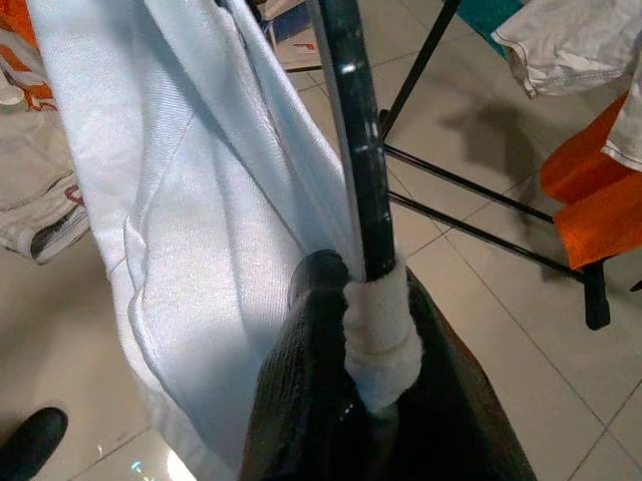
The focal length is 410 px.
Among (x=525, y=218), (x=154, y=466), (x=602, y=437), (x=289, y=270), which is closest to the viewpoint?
(x=289, y=270)

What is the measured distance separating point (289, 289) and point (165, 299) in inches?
1.67

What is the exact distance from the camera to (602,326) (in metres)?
0.940

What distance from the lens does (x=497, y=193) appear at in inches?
42.18

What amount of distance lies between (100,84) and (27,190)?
85.0cm

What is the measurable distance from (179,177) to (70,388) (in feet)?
2.449

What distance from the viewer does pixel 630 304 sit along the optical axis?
1.006 meters

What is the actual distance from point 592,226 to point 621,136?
0.775ft

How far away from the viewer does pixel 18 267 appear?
774 millimetres

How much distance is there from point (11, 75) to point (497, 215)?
3.862 ft

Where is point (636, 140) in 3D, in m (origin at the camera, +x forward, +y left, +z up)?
(0.606, -0.476, 0.145)

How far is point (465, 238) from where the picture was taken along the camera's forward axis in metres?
0.998

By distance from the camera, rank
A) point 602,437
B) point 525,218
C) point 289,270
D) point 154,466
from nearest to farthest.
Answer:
point 289,270, point 154,466, point 602,437, point 525,218

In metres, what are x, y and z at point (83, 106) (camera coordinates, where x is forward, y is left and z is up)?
(0.135, 0.080, 0.044)

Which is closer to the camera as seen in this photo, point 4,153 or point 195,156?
point 195,156

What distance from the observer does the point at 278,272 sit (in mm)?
107

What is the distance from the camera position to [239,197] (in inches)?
4.53

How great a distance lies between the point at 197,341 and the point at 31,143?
96.0 centimetres

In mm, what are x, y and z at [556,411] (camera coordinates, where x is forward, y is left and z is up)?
(853, -500, -371)

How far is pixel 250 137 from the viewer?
0.339 feet

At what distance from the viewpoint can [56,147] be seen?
854mm

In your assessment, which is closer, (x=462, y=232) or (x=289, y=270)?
(x=289, y=270)

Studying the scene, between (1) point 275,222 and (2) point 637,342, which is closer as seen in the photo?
(1) point 275,222
